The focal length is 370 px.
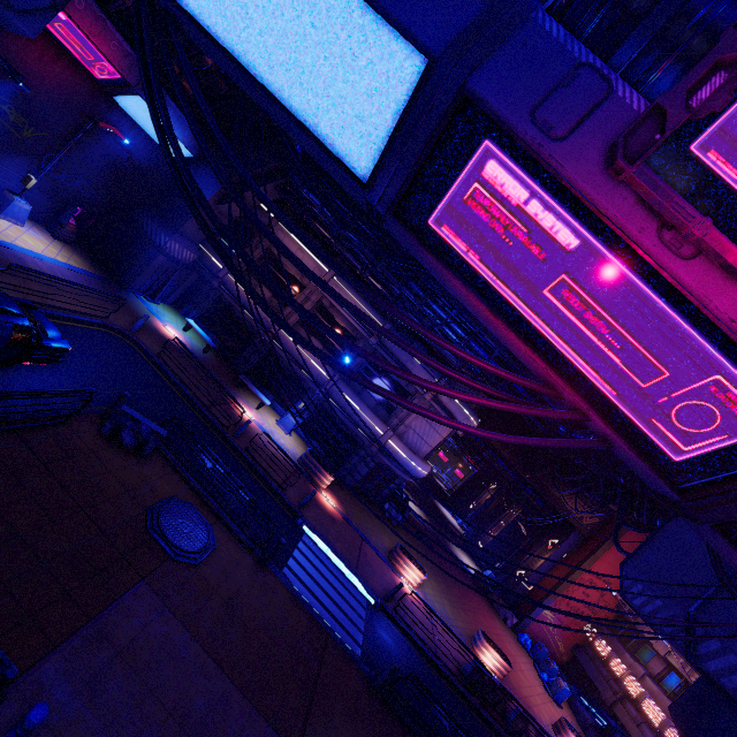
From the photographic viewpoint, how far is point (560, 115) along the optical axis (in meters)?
3.28

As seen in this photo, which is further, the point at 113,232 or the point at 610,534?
the point at 610,534

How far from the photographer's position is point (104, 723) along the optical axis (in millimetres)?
5789

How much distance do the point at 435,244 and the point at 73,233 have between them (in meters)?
22.1

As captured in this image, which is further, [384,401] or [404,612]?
[384,401]

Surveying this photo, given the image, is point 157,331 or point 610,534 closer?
point 157,331

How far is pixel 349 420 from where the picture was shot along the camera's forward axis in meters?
23.4

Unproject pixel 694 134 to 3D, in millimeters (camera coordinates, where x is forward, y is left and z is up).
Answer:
(2883, -2554, 1833)

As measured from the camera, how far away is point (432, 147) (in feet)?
12.4

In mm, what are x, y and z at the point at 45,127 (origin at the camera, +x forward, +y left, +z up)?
(15359, 13463, 10056)

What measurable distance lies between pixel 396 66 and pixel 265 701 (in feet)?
38.1

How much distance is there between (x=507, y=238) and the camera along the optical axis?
12.7 ft

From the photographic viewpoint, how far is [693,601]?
385 inches

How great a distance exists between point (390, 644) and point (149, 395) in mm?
13470

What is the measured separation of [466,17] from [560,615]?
1426 inches

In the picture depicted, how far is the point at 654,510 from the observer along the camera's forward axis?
15930 mm

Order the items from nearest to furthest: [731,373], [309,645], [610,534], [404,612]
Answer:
[731,373] → [309,645] → [404,612] → [610,534]

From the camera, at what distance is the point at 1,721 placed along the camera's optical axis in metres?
4.99

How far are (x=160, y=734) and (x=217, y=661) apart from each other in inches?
70.4

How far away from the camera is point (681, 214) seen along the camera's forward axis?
288 cm

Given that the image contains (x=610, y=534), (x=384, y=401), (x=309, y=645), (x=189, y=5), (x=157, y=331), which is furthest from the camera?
(x=610, y=534)

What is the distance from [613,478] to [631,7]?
19552 mm

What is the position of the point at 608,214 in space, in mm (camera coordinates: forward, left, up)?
(3248, -2116, 1355)
